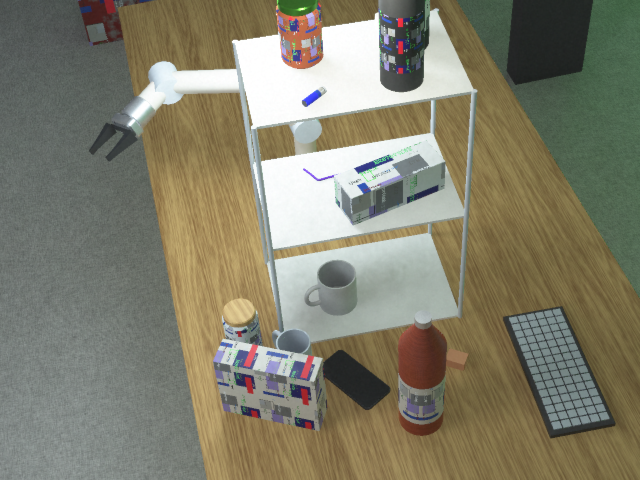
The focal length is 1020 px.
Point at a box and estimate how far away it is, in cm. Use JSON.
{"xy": [271, 384], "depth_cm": 192.6}
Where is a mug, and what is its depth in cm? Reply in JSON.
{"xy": [335, 297], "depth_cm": 214.7}
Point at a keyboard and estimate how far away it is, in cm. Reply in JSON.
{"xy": [558, 372], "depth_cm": 204.1}
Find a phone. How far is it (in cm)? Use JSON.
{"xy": [355, 380], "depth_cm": 206.8}
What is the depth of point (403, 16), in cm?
163.5
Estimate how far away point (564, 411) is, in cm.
197.8
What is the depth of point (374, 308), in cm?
219.8
